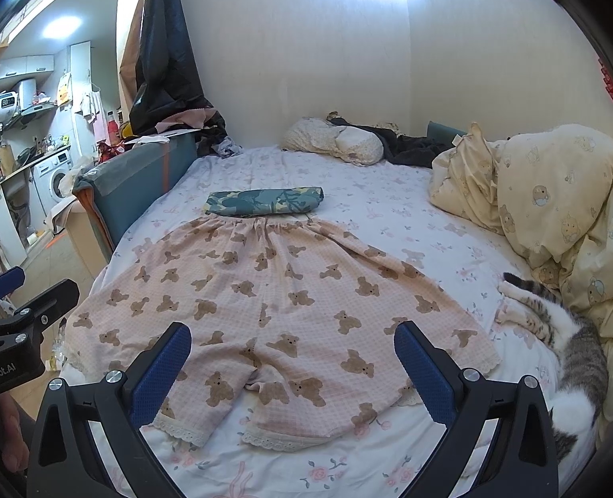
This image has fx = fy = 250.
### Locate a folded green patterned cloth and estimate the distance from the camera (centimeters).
(265, 202), 61.3 cm

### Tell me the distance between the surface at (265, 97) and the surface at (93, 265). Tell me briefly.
Somewhere around 130.5 cm.

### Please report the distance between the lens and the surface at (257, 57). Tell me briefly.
Estimated at 112.9 cm.

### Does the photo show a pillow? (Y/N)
Y

